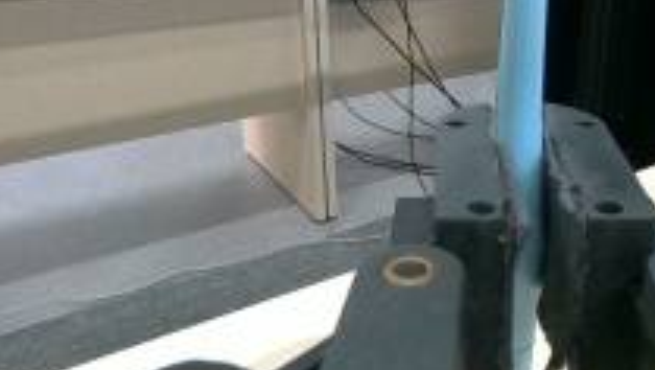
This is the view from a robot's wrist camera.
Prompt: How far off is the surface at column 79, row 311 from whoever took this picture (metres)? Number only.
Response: 1.57

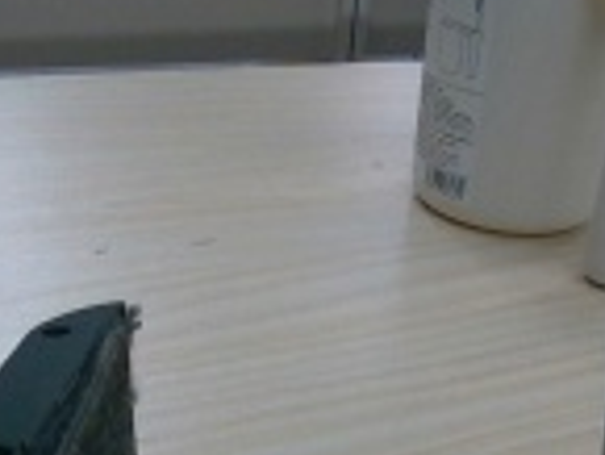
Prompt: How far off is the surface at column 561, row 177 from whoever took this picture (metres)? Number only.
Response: 0.31

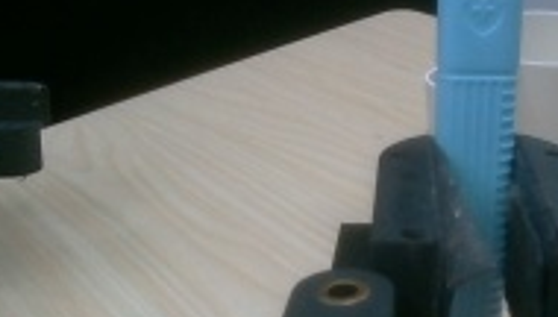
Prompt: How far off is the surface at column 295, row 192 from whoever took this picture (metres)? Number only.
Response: 0.38

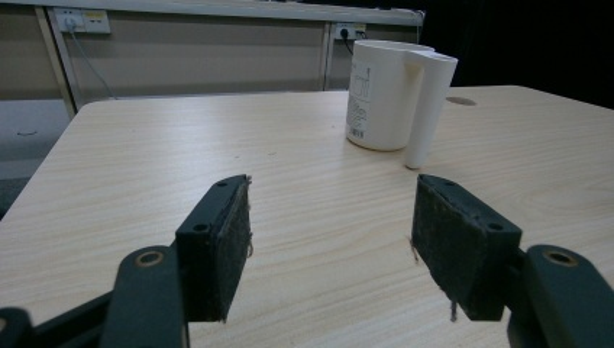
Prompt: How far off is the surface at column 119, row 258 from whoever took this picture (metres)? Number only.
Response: 0.17

